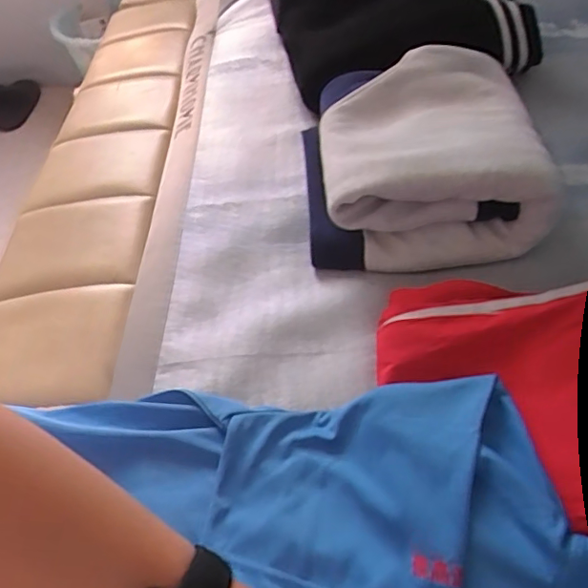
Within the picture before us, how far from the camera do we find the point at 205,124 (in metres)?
0.76

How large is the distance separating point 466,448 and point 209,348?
25.5 centimetres

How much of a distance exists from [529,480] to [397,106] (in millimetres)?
421

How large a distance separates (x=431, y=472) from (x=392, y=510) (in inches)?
1.55

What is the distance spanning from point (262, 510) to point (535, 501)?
7.60 inches

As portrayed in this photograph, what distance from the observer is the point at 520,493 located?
0.35 m

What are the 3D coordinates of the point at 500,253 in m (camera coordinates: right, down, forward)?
(0.207, -0.041, 0.533)

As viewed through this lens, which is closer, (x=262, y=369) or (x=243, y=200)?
(x=262, y=369)

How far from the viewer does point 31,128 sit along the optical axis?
5.447ft

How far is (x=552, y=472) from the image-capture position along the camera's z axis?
376 mm

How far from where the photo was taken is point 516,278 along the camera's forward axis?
53.0 centimetres

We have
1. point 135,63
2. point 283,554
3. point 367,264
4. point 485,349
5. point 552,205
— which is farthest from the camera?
point 135,63

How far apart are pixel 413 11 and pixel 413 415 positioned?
0.59 m

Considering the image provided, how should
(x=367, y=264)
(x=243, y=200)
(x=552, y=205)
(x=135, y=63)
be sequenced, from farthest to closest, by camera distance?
1. (x=135, y=63)
2. (x=243, y=200)
3. (x=367, y=264)
4. (x=552, y=205)

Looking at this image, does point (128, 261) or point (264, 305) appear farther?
point (128, 261)

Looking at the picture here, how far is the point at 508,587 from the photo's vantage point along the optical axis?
33.2cm

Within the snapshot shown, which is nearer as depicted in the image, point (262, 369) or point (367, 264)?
point (262, 369)

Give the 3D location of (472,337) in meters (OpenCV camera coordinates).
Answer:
(0.148, 0.036, 0.441)

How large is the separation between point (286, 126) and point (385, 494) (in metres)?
0.51

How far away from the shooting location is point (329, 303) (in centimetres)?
53.5

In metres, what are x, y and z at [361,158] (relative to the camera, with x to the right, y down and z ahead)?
(0.067, -0.135, 0.533)

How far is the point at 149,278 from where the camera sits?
2.032ft

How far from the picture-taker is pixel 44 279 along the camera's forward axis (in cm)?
64.7
